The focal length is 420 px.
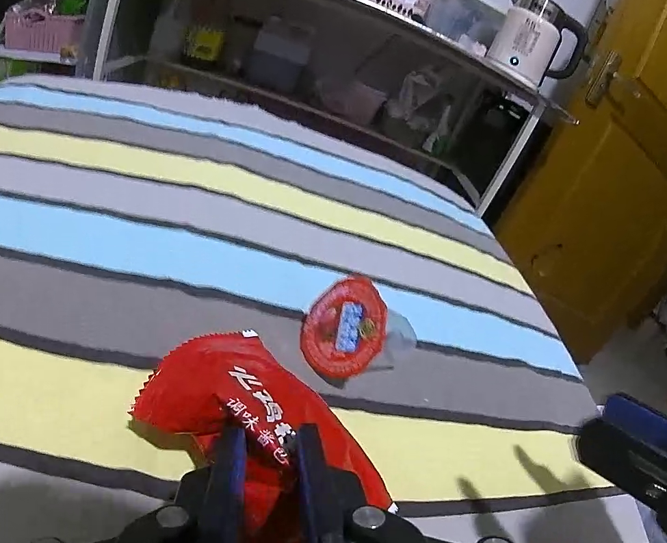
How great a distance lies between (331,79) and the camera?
3.722 feet

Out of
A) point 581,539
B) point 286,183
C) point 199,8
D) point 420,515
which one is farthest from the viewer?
point 199,8

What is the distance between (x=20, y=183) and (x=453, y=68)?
3.632ft

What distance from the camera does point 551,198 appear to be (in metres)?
1.091

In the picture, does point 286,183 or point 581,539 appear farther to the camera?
point 286,183

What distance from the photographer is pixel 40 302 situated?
0.496 feet

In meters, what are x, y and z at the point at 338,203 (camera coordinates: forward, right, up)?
(0.349, 0.005, 0.057)

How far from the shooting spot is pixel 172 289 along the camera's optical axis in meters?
0.193

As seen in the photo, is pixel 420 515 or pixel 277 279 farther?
pixel 277 279

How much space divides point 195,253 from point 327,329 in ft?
0.287

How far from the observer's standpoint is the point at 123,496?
0.109m

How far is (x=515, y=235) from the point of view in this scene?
3.809 ft

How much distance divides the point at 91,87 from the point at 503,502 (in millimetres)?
490

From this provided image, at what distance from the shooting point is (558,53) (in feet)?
2.800

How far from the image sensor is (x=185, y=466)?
128mm

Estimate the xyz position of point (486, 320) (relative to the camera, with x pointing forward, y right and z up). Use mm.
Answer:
(305, 117, -34)

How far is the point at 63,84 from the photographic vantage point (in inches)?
13.59

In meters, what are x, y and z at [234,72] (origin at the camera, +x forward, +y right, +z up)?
(1.116, -0.266, 0.590)

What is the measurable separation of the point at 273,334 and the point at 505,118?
136.6cm

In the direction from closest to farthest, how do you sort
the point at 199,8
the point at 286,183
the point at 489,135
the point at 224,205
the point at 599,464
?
1. the point at 599,464
2. the point at 224,205
3. the point at 286,183
4. the point at 199,8
5. the point at 489,135

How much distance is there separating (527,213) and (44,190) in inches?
46.24

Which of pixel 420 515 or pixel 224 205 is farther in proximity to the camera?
pixel 224 205

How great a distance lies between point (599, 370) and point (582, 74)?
4.271ft
